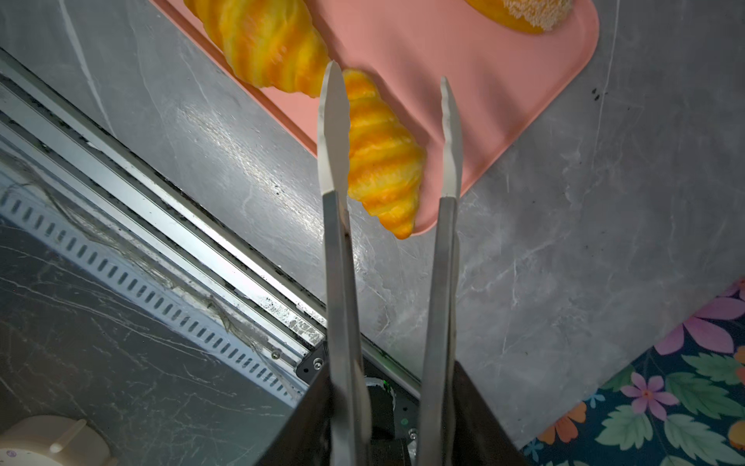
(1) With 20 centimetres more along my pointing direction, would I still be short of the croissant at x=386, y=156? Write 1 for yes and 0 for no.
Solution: 0
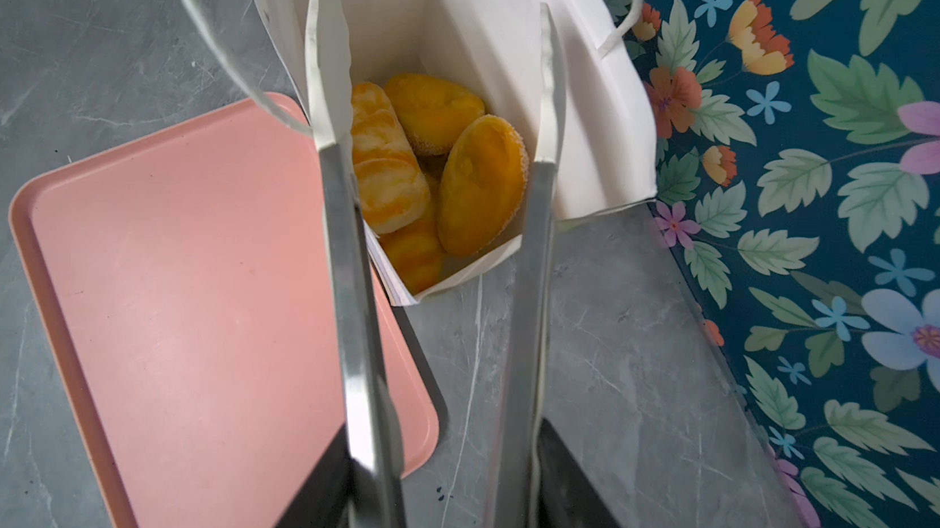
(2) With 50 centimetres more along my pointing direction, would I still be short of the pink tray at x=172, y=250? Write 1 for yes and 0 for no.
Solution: 0
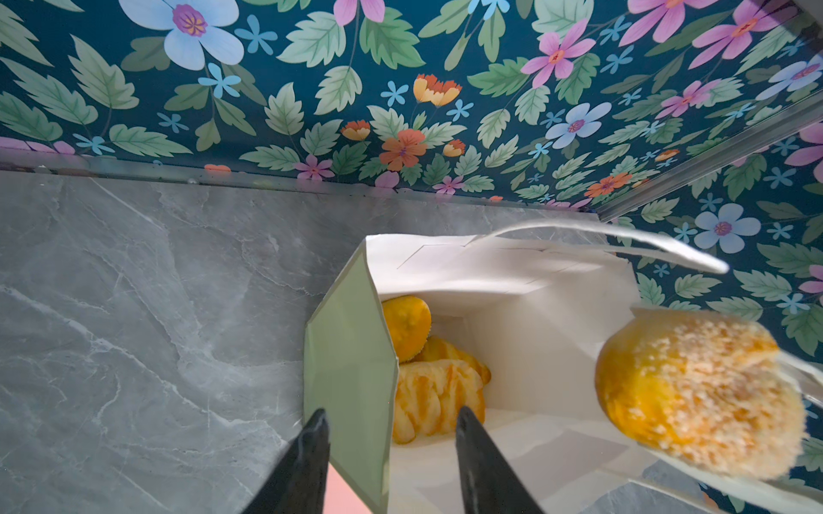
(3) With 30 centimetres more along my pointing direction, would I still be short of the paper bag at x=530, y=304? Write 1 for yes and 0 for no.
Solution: 0
